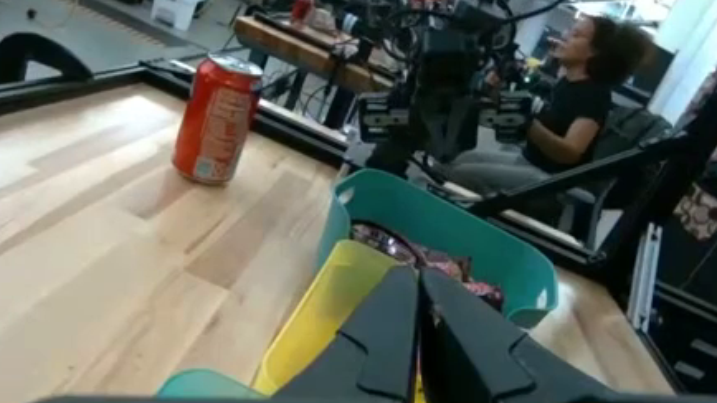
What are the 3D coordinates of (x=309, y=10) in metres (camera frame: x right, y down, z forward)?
(-0.193, -0.760, 2.133)

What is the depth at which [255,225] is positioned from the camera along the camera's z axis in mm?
518

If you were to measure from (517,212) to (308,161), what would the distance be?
14.29 inches

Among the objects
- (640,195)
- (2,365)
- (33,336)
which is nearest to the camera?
(2,365)

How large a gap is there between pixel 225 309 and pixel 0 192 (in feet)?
0.631

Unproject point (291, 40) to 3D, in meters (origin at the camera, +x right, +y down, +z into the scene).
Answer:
(-0.223, -0.538, 1.792)

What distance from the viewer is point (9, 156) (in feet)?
1.481

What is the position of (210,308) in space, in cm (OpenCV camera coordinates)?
(-10.5, 7.6, 38.3)

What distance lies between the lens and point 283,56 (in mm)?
1767

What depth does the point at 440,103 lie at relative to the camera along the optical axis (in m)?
0.561

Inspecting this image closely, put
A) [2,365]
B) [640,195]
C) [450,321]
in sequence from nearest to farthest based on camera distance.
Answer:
[450,321], [2,365], [640,195]

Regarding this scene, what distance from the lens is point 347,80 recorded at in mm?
1775

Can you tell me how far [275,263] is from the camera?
0.470m

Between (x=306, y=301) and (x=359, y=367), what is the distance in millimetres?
308

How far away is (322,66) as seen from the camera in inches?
69.72

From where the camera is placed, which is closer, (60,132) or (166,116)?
(60,132)

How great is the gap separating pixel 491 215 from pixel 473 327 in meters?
0.711

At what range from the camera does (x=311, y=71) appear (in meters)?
1.776

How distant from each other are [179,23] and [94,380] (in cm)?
526.6

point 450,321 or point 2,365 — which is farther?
point 2,365

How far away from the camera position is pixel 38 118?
534 mm

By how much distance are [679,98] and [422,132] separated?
488.2cm
